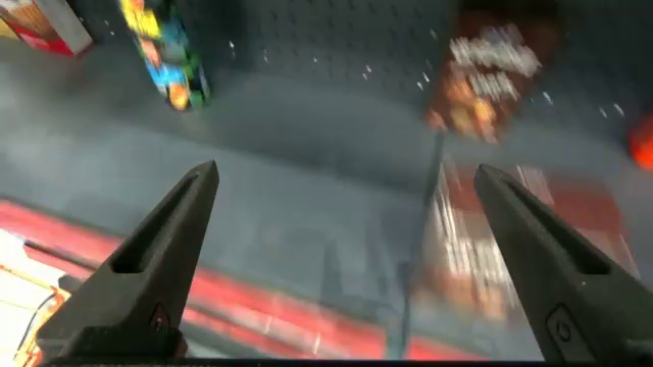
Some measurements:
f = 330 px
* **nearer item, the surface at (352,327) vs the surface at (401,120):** the surface at (352,327)
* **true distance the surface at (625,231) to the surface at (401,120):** 256 mm
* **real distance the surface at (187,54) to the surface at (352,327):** 342 mm
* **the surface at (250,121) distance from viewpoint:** 421 mm
